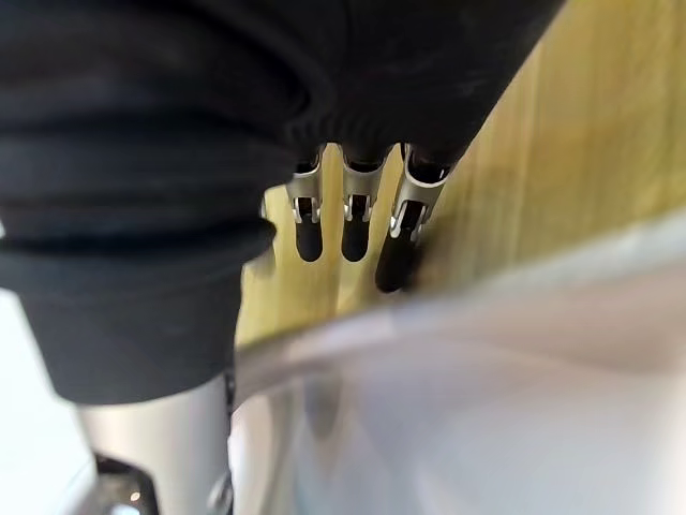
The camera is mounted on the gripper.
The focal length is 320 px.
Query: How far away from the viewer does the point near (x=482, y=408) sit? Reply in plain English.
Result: That's 11.1 cm.
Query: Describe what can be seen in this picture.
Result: A black robot hand with jointed metal-and-black fingers is seen up close above a yellowish wood-look surface, with a blurry, shiny pale object with a curved edge in front.
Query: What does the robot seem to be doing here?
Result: It seems to be reaching near a shiny pale object, though the exact task isn't clear.
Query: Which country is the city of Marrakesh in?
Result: Marrakesh is in Morocco.
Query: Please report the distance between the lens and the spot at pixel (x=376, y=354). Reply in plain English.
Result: Looks like 13.7 cm.
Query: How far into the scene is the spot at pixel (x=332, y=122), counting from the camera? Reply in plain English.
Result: Approximately 6.5 cm.
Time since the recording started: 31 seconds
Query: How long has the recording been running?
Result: 31 seconds
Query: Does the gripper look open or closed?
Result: It looks open, with its visible fingers stretched out.
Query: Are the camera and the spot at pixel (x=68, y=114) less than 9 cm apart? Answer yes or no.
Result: yes
